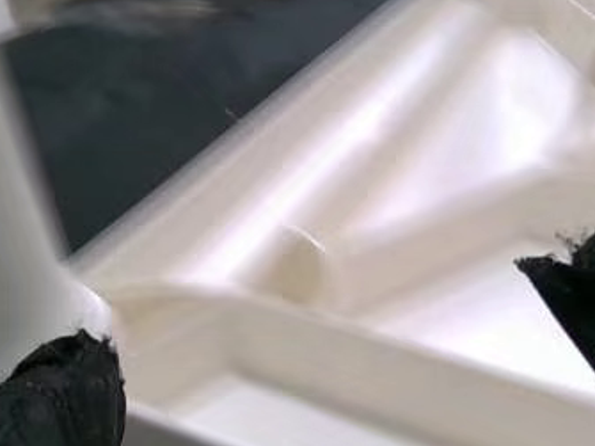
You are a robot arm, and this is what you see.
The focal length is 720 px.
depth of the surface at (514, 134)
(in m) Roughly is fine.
0.31 metres

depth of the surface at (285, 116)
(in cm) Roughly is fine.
29 centimetres

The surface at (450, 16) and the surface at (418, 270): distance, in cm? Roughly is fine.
25 centimetres

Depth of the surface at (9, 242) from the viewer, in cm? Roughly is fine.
17 centimetres

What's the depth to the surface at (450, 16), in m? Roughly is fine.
0.43 metres

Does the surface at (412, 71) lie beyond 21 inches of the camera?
no

